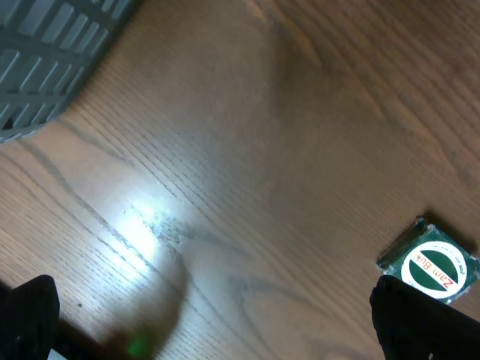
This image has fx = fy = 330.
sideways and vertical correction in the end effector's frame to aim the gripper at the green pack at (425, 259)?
right: 19.4 centimetres / down: 11.9 centimetres

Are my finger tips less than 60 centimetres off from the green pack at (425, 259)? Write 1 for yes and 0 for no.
1

